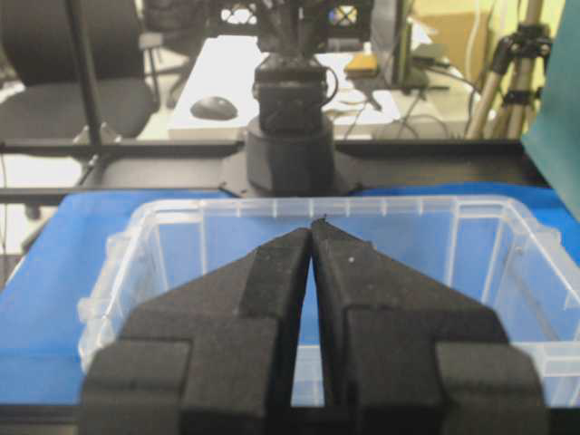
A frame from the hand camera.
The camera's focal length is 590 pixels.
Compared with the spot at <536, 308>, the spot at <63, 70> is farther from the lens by 186 cm.
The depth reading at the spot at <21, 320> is 59 cm.
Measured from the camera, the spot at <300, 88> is 68 cm away.
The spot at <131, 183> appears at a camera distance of 87 cm.
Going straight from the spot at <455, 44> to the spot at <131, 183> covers 203 cm.
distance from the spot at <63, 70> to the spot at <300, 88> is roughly 188 cm
